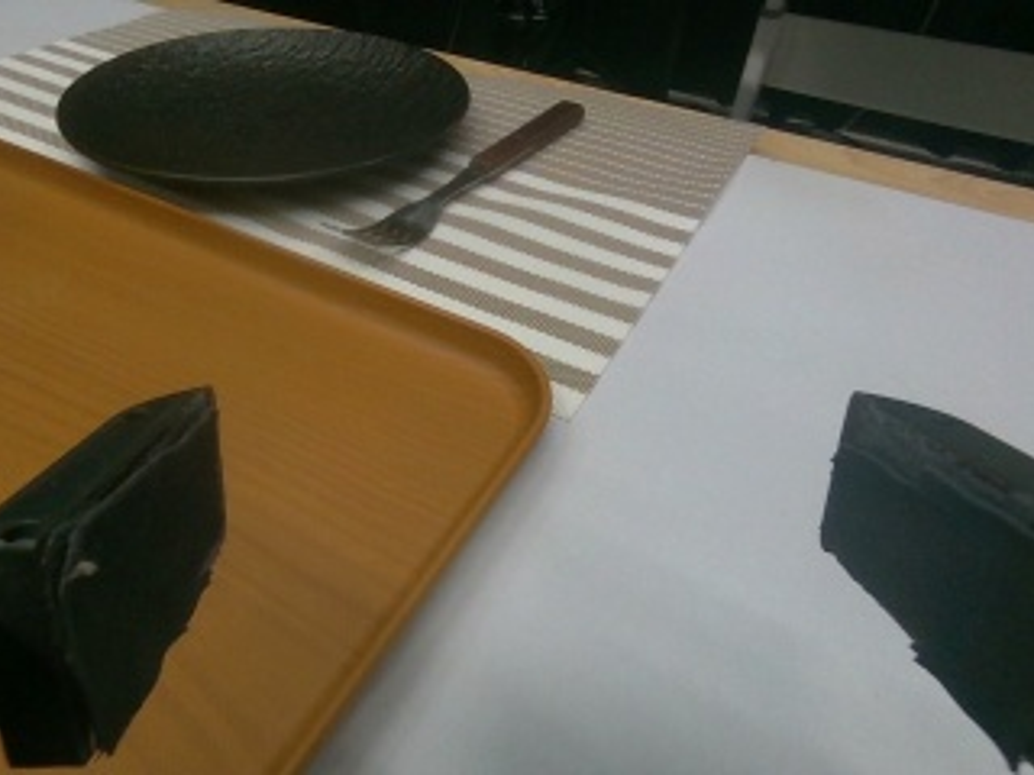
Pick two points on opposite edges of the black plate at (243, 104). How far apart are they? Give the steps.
True size ≈ 20.5 cm
Edges: (59, 106), (466, 106)
Size in pixels = 466 - 59 = 407 px
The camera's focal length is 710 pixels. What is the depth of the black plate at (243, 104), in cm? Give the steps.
Distance = focal length × true size / size in pixels = 710 × 20.5 / 407 = 35.8 cm
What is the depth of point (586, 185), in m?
0.348
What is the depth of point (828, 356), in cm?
26.2
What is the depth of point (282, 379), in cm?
23.9
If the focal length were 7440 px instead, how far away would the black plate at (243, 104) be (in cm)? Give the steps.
Distance = focal length × true size / size in pixels = 7440 × 20.5 / 407 = 374.7 cm
